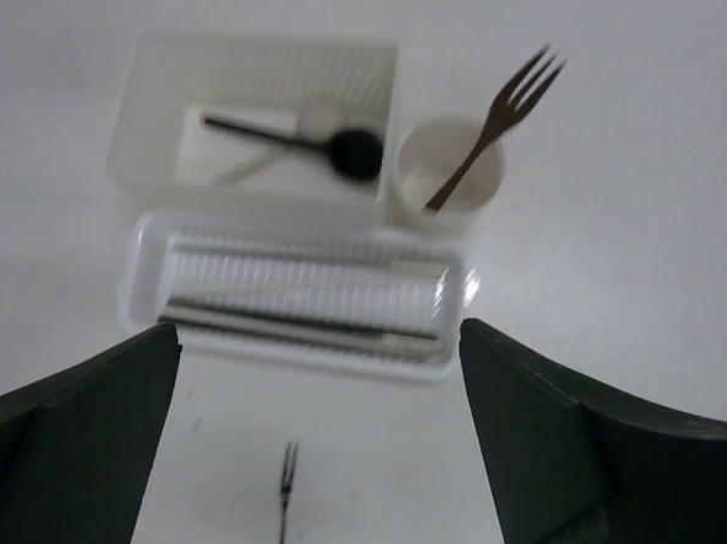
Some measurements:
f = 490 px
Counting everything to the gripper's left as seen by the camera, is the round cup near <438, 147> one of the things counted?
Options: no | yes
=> no
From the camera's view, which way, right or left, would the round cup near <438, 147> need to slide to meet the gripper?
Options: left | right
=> left
